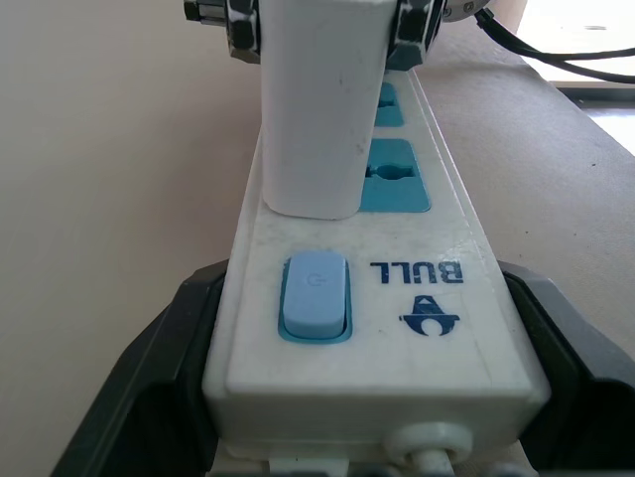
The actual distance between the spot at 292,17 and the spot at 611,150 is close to 19.8 cm.
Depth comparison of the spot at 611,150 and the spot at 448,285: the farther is the spot at 611,150.
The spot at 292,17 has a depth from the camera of 6.4 cm.
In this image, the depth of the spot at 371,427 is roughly 6.5 cm.
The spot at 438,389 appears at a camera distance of 6.2 cm.
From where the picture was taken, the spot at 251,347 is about 6.6 cm away.
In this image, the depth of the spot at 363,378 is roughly 6.3 cm.
